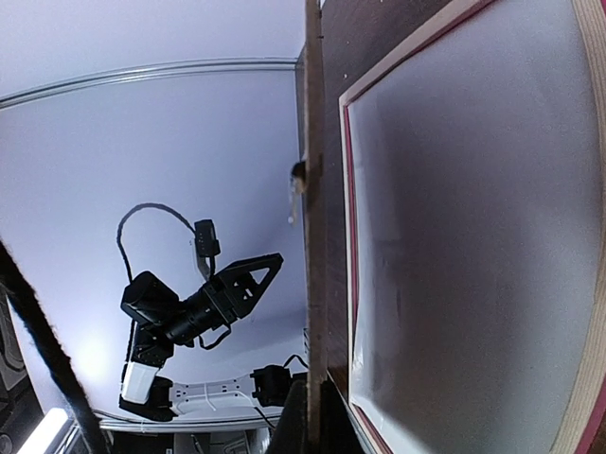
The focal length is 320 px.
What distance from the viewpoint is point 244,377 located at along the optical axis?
63.1 centimetres

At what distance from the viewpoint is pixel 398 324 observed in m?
0.313

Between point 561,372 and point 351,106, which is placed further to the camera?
point 351,106

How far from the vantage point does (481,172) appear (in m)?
0.180

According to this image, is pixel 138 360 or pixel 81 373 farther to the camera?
pixel 81 373

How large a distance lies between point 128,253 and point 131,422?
0.543 m

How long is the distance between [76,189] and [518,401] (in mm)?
950

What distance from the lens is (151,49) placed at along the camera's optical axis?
2.041 feet

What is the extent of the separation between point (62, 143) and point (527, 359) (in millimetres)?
1005

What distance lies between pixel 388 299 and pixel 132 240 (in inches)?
26.76

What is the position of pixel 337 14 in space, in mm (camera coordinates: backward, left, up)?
(-410, -45, 316)

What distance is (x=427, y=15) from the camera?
0.679 feet

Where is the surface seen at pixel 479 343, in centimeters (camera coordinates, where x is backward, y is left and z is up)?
(-18.7, -11.7, -8.1)

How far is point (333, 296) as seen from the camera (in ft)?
1.800

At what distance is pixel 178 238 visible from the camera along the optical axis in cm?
77.2

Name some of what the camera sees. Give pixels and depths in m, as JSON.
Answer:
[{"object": "sheet", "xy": [464, 236], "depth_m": 0.204}]

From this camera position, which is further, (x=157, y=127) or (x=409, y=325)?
(x=157, y=127)

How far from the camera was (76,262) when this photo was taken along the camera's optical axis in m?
0.710
